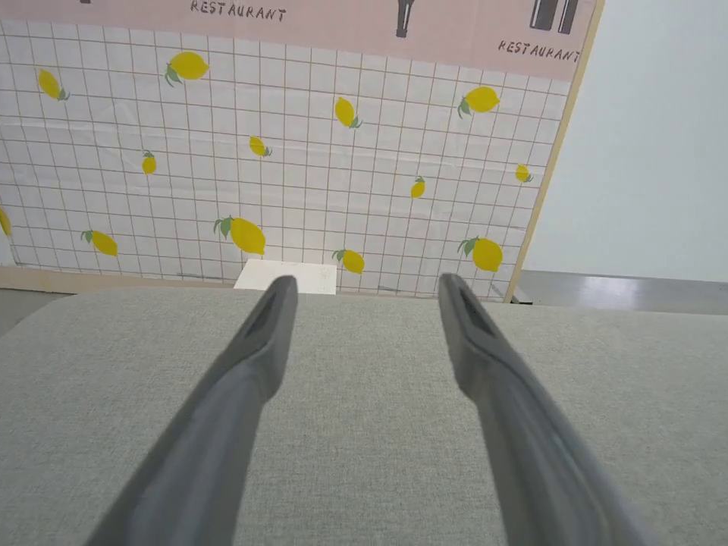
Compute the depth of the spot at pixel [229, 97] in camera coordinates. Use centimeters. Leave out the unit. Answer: 73.2
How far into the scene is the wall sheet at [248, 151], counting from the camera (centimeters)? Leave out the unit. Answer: 78.9
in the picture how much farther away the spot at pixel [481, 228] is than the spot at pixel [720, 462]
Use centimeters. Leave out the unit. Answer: 65.8
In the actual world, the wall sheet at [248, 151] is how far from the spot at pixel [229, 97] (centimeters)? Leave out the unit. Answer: 11.1
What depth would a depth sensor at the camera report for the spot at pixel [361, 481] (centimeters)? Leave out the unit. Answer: 21.5
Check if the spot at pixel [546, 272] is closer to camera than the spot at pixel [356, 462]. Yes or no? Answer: no
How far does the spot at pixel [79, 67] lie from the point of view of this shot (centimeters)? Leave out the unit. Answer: 68.1
